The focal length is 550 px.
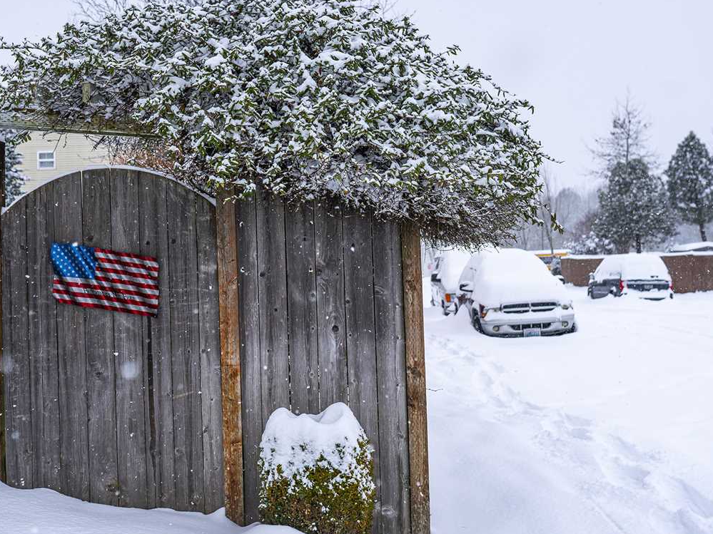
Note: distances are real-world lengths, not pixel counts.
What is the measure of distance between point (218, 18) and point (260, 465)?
2.83 metres

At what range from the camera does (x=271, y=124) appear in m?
3.04

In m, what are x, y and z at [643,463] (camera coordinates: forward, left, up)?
(4.48, -2.30, -1.58)

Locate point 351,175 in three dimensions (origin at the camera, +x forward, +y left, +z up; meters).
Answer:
(3.17, 0.03, 0.54)

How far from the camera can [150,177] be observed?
11.5 feet

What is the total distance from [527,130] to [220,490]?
3.09 meters

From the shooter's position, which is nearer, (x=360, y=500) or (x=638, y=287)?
(x=360, y=500)

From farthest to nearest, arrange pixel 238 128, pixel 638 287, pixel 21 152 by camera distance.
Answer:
pixel 21 152 > pixel 638 287 > pixel 238 128

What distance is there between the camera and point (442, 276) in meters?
16.3

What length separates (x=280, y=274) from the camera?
3572mm

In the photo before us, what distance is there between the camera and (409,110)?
3204mm

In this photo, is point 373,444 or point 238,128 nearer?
point 238,128

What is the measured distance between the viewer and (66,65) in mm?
3206

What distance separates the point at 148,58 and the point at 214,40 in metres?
0.42

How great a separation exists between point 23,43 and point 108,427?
102 inches

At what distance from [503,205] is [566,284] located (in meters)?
31.0

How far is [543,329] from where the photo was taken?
10232 mm

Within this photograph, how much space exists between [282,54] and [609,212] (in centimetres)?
3564

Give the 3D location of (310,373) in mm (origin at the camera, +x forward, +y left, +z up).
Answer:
(3575, 304, -698)

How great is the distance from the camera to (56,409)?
3.40 m

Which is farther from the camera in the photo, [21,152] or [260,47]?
[21,152]

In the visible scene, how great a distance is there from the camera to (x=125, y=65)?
10.3 ft

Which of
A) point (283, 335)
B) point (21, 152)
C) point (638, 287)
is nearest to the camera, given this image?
point (283, 335)
